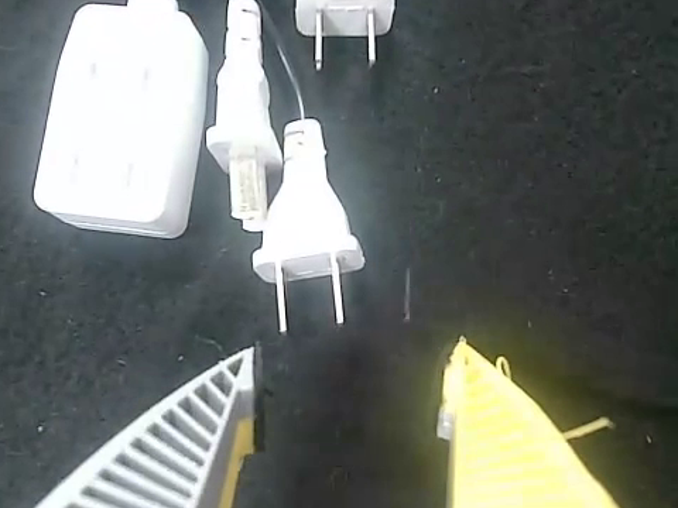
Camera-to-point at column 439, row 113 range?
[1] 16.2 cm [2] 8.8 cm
1
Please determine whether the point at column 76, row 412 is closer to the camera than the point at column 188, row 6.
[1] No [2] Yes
2
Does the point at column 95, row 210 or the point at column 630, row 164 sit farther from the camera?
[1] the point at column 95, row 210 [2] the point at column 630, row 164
2
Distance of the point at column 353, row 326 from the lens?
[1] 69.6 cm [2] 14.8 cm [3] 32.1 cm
2
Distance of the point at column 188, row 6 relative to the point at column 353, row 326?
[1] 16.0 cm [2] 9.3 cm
2
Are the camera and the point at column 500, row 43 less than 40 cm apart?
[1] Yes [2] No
1
